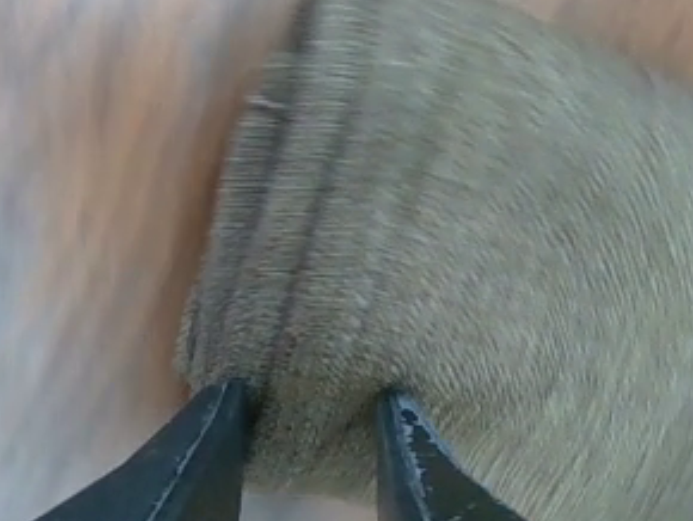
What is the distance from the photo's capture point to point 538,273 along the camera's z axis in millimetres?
140

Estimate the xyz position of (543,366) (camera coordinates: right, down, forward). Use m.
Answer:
(0.030, 0.016, 0.140)

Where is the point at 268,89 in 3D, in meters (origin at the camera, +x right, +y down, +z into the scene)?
(-0.012, -0.027, 0.148)

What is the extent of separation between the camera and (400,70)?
0.143 metres

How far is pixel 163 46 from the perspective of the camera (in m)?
0.147

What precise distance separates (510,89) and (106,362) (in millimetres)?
79

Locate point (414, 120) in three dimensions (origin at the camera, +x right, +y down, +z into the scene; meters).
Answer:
(0.010, -0.021, 0.141)

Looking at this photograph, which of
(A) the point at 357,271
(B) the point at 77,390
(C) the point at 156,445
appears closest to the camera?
(C) the point at 156,445

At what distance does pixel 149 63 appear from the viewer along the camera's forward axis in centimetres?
14.7

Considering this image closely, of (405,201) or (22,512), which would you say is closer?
(405,201)

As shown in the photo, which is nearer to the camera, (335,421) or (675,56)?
(335,421)

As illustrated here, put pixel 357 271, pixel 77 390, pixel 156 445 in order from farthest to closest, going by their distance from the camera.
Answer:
pixel 77 390 → pixel 357 271 → pixel 156 445

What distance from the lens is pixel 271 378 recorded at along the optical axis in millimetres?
141

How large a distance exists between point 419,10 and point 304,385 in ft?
0.199

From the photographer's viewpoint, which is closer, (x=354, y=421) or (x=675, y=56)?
(x=354, y=421)

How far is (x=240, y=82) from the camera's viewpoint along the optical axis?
15.0 centimetres

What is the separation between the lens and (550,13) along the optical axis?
0.157 m

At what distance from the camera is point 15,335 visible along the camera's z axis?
153 mm

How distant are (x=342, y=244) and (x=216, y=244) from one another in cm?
2.3

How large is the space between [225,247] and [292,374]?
0.080ft

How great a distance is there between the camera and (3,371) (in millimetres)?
154

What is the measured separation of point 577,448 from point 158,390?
2.75 inches

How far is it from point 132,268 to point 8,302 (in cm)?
2.0
